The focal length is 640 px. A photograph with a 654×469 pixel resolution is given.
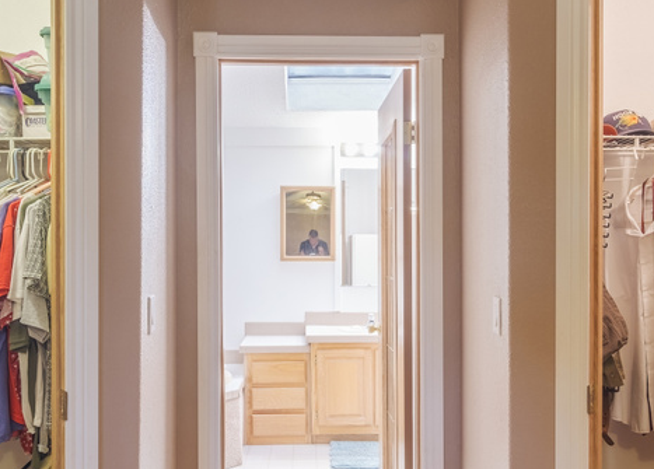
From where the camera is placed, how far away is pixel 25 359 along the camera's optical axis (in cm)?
188

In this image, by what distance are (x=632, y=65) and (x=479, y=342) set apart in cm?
125

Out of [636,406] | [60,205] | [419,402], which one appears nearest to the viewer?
[60,205]

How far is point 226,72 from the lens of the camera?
3842 millimetres

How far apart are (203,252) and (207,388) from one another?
0.50 meters

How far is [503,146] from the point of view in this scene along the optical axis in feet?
5.94

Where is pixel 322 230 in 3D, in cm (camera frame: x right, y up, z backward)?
(-4, 2, -512)

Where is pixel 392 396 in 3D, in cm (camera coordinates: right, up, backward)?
(31, -78, -299)

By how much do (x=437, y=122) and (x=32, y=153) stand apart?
140 centimetres

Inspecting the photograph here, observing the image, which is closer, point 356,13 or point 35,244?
point 35,244

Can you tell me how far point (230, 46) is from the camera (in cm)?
241

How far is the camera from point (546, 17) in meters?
1.69

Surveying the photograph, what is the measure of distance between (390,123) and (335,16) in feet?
2.23

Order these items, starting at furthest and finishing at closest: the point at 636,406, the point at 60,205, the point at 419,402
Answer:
the point at 419,402 → the point at 636,406 → the point at 60,205

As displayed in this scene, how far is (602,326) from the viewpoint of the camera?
1.79 meters

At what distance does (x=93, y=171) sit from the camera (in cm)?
161

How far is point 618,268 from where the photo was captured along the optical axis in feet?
6.86

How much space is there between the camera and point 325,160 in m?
5.17

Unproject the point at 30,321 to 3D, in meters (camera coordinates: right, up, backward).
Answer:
(-0.84, -0.25, -1.79)

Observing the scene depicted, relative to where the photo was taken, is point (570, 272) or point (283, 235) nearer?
point (570, 272)

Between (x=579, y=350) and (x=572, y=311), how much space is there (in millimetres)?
99

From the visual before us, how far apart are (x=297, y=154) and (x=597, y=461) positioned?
12.7 ft

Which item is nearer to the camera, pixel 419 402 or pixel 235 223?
pixel 419 402
